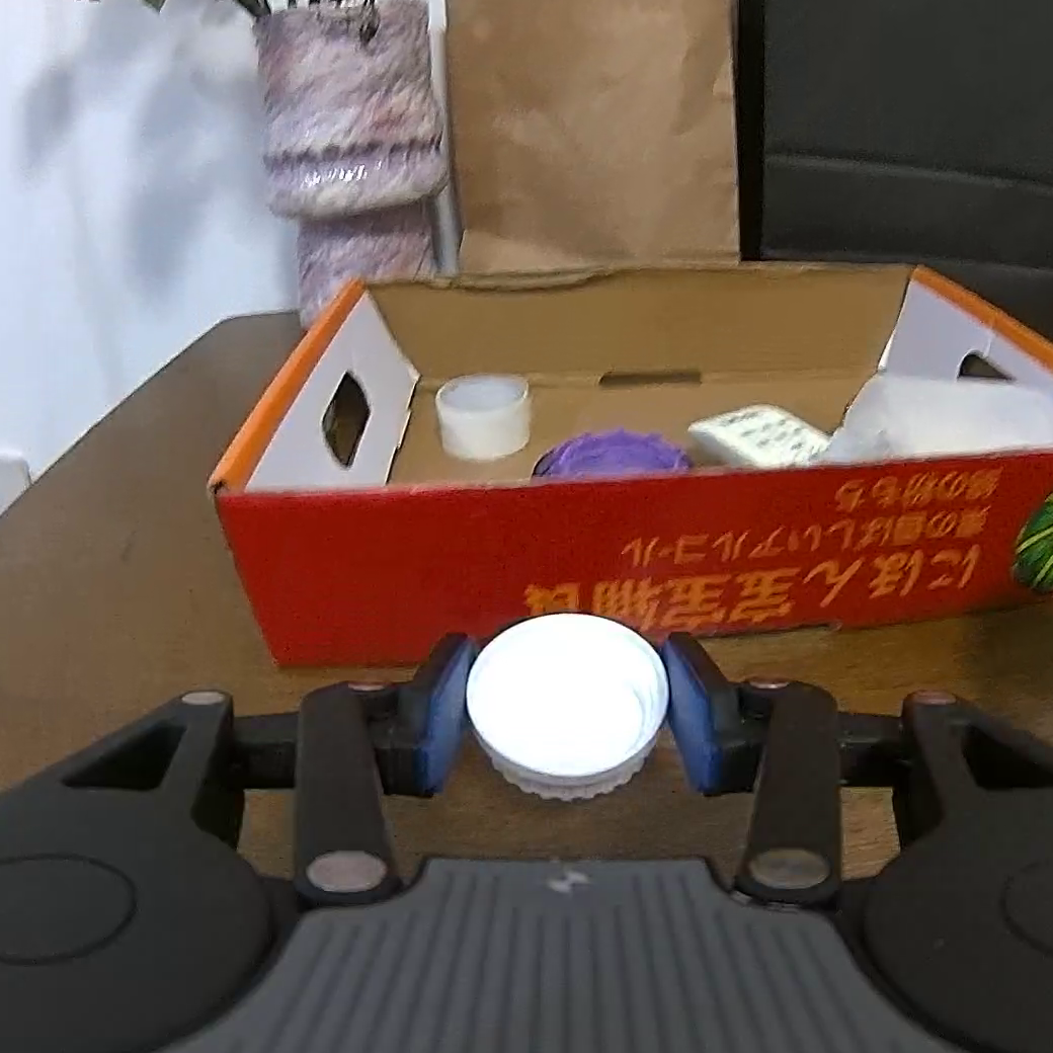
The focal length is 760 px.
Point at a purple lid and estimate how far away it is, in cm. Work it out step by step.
Pixel: (617, 450)
Endpoints: (541, 458), (679, 448)
Size in pixels = √((679 - 541)² + (458 - 448)²) = 138 px
True size ≈ 5.7 cm
Distance = focal length × true size / size in pixels = 760 × 5.7 / 138 = 31.4 cm
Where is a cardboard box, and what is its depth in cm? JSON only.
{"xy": [375, 550], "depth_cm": 20.6}
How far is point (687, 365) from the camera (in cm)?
42.5
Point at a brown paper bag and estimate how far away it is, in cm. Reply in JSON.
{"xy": [588, 79], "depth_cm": 46.8}
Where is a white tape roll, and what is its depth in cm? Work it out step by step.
Pixel: (482, 408)
Endpoints: (438, 417), (530, 417)
Size in pixels = 530 - 438 = 92 px
True size ≈ 4.2 cm
Distance = focal length × true size / size in pixels = 760 × 4.2 / 92 = 34.7 cm
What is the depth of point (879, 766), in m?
0.097
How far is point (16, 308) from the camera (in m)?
0.622
